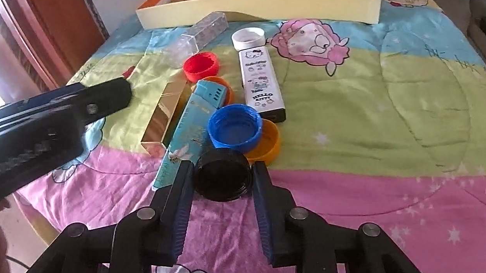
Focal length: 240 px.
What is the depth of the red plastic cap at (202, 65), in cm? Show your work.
Physical span ~ 3.1 cm
Opposite edges: (184, 72), (217, 60)
Span in pixels = sqrt((217 - 184)**2 + (72 - 60)**2) = 35 px
Depth = focal length * physical span / span in pixels = 240 * 3.1 / 35 = 21.3 cm
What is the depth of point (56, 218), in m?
0.133
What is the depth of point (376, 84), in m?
0.158
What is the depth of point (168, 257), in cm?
6.4
